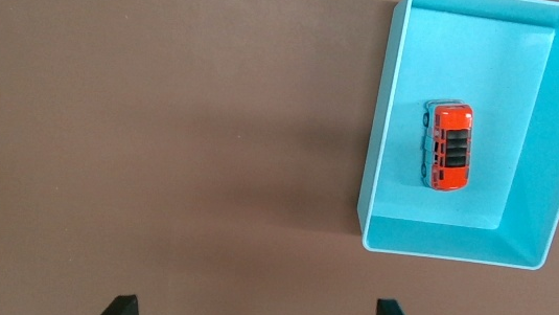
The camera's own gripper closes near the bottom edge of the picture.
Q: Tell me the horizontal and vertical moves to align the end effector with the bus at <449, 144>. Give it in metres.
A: To aim the arm at the bus at <449, 144>, jog it 0.225 m right and 0.039 m up.
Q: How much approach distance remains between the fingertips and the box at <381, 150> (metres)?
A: In the pointing direction, the distance still to close between the jaws and the box at <381, 150> is 0.330 m.
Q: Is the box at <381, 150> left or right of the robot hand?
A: In the photo, the box at <381, 150> is found to the right of the gripper.
